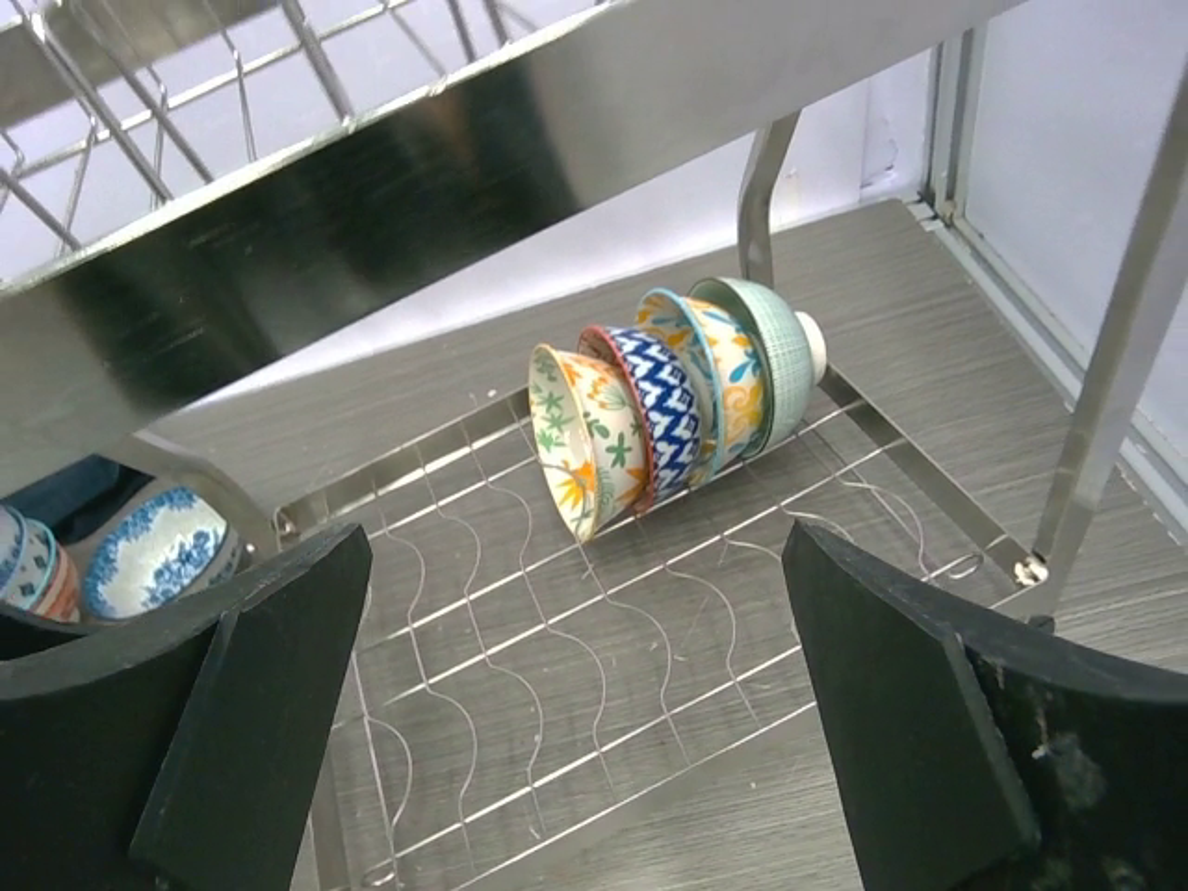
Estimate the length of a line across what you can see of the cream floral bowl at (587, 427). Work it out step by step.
True size ~ 9.9 cm
Edge pixels: (575, 353), (603, 523)
Apparent size = sqrt((603 - 575)**2 + (523 - 353)**2) = 172 px
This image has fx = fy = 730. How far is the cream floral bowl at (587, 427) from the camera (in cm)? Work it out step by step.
Depth = focal length * true size / apparent size = 730 * 9.9 / 172 = 42.0 cm
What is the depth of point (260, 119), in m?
0.57
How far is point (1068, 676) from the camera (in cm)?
7.0
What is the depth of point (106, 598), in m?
0.53
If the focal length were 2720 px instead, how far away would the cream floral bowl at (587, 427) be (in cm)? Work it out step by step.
Depth = focal length * true size / apparent size = 2720 * 9.9 / 172 = 156.6 cm
